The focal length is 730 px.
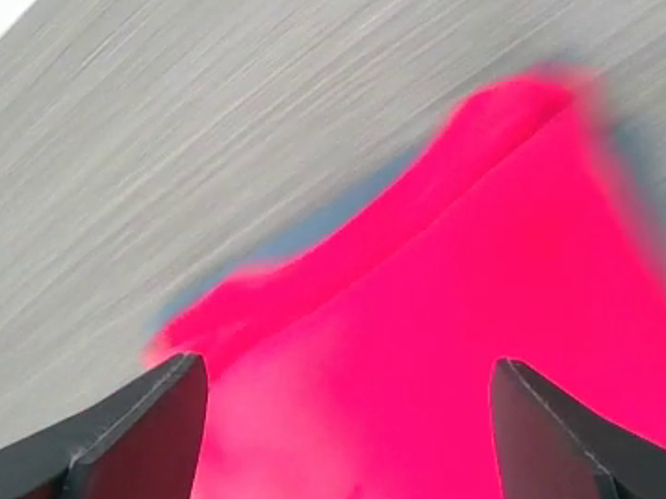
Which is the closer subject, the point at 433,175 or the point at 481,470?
the point at 481,470

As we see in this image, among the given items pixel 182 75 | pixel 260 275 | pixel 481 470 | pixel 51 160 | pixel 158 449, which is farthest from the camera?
pixel 51 160

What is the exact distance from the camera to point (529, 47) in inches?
12.14

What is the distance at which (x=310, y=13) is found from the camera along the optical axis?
0.36 m

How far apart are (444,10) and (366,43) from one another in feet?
0.13

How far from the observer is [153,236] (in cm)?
41.2

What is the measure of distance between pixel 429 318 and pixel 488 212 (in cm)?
4.7

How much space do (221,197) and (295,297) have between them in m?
0.10

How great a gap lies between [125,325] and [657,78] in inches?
11.99

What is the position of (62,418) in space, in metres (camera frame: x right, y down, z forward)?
(-0.167, 0.105, 0.448)

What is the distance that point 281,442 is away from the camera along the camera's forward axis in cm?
30.1

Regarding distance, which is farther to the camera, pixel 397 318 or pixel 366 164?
pixel 366 164

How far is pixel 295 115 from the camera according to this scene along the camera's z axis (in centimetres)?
36.6

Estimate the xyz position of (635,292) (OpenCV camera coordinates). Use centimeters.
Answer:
(11.0, 1.6, 26.0)

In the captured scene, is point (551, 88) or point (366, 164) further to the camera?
point (366, 164)

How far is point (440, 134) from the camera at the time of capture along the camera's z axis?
1.058ft

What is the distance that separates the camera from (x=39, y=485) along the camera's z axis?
0.259 feet

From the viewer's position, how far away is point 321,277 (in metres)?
0.32

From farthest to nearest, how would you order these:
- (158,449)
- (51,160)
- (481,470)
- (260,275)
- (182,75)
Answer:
1. (51,160)
2. (182,75)
3. (260,275)
4. (481,470)
5. (158,449)

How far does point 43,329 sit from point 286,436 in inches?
8.95

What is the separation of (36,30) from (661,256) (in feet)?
1.27

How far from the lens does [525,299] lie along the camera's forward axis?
0.893ft

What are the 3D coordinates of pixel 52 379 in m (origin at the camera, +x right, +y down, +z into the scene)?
(-0.174, 0.081, 0.453)
